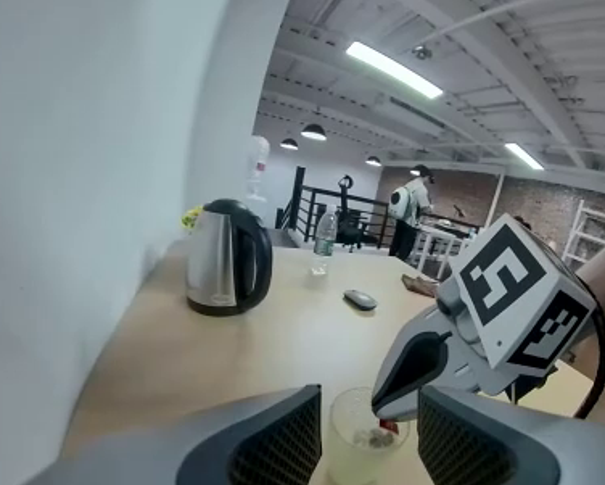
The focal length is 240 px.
the spot at (177, 132) z-depth:
0.79 m.
camera proximity the spot at (366, 348) vs the spot at (477, 78):
The spot at (366, 348).
range the spot at (480, 192) to the spot at (493, 389):
6.06 m.
viewer distance to the spot at (449, 381):
0.14 m.
the spot at (493, 389) or the spot at (480, 192) farther away:
The spot at (480, 192).
